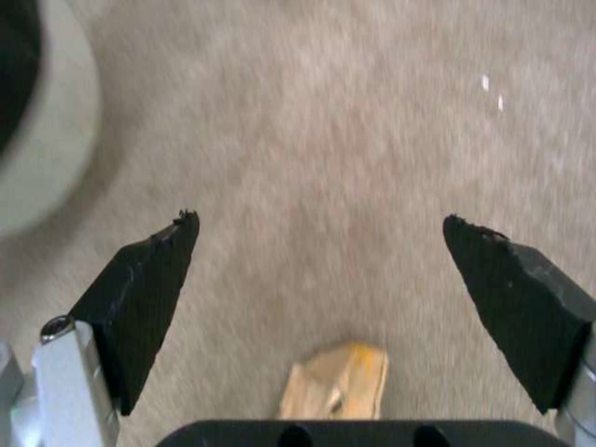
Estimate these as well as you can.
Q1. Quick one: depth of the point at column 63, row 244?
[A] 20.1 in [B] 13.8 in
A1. B

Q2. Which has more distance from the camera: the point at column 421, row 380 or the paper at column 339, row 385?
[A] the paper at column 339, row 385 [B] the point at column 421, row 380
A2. B

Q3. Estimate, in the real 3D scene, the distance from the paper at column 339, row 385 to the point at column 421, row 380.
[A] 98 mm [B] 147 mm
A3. A

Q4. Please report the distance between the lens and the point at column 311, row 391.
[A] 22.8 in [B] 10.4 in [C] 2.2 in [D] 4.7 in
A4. B

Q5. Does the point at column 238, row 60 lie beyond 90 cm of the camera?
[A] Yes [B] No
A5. B

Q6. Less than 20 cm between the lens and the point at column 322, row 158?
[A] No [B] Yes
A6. A

